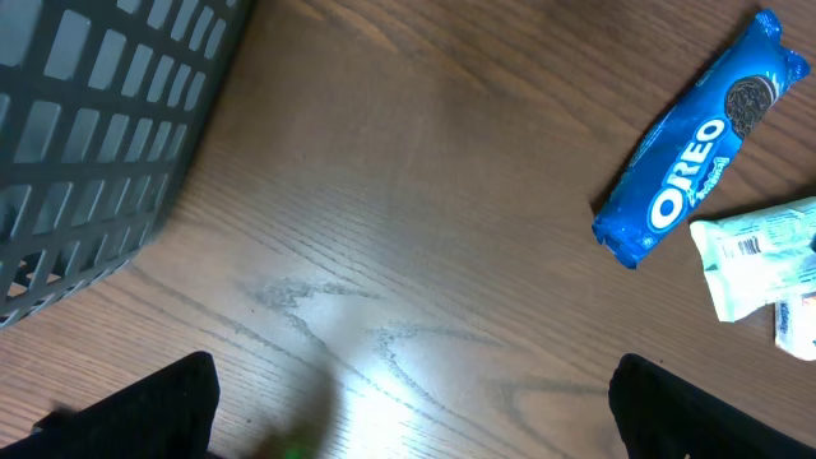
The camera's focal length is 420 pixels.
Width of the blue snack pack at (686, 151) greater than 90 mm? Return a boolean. false
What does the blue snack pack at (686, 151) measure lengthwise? It measures roughly 178 mm.
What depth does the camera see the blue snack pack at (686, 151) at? Close to 291 mm.
